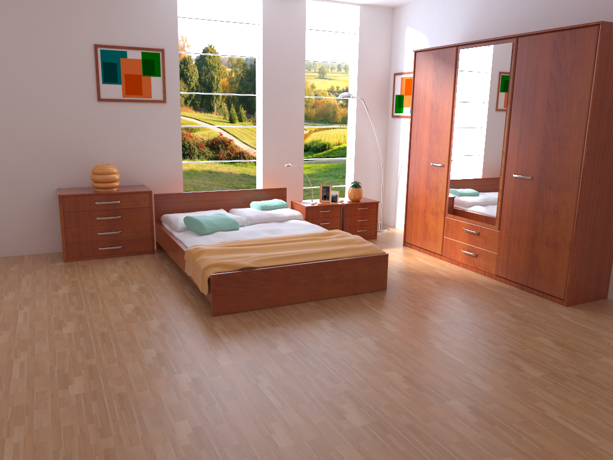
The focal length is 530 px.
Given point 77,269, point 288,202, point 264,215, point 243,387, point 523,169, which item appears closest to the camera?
point 243,387

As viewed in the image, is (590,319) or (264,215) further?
(264,215)

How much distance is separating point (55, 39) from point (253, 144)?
11.5ft

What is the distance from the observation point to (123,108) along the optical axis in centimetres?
517

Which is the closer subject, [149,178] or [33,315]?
[33,315]

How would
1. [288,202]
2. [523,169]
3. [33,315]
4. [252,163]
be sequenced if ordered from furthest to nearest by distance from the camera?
[252,163], [288,202], [523,169], [33,315]

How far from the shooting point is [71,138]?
5.02 m

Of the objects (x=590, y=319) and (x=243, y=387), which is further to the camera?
(x=590, y=319)

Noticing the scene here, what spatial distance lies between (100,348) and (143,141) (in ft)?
9.01

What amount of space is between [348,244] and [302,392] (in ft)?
6.04

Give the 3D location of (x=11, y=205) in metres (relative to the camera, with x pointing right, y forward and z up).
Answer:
(-2.73, 4.91, 0.23)

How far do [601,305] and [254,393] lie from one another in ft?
9.24

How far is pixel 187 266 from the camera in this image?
4.15 m

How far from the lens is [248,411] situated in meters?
2.47

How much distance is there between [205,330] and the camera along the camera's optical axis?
3.38 m

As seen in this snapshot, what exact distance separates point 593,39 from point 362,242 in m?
2.17

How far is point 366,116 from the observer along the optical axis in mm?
6390

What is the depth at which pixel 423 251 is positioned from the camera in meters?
5.38

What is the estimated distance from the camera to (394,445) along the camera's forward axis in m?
2.24

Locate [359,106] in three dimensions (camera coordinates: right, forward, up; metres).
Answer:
(0.63, 6.32, 1.47)

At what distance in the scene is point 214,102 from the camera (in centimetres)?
763

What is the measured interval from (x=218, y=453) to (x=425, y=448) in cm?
86

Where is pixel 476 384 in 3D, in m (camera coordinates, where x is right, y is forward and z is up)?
(0.89, 2.76, -0.80)
